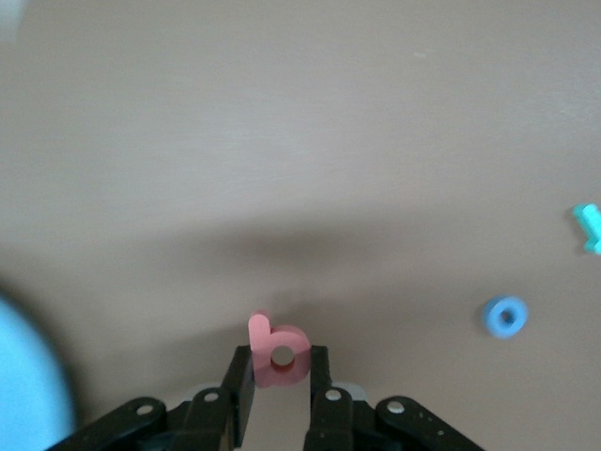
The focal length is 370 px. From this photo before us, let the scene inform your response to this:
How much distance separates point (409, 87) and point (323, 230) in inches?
3.99

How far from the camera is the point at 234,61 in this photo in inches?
8.24

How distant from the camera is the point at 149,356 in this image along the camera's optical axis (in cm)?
21.8

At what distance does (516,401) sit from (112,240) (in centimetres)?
28.0

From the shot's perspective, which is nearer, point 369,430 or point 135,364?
point 369,430

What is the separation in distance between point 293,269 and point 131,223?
3.88 inches

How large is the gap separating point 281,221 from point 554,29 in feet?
0.681

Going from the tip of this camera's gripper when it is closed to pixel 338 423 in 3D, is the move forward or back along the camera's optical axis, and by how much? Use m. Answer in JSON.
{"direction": "back", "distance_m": 0.064}

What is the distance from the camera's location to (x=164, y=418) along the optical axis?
111 millimetres

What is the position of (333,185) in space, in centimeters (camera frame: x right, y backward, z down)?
(1.8, -22.0, -2.7)

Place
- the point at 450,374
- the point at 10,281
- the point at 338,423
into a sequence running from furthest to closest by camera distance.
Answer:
the point at 450,374, the point at 10,281, the point at 338,423

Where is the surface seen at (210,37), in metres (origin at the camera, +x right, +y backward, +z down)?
(-0.053, -0.207, -0.110)

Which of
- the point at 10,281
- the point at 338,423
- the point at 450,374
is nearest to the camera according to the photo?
the point at 338,423

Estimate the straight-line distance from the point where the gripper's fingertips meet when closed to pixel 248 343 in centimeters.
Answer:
6.4

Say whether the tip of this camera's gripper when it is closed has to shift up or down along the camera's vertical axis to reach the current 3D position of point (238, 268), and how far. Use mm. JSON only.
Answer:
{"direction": "up", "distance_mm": 39}

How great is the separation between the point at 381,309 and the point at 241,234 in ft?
0.325

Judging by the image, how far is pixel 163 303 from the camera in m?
0.217

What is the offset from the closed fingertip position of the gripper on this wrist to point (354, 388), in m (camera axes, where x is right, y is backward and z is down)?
(0.040, -0.046, 0.030)

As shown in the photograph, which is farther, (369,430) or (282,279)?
(282,279)

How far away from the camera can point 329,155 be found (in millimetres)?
219

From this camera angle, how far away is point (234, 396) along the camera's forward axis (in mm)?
125

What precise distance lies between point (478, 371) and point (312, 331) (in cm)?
11.5

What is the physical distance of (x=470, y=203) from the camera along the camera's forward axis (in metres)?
0.229

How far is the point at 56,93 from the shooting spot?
0.664 ft

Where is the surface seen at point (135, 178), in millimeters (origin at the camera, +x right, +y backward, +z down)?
(-97, -210, -29)

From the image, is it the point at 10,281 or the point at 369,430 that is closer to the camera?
the point at 369,430

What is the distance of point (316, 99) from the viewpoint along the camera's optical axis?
0.706ft
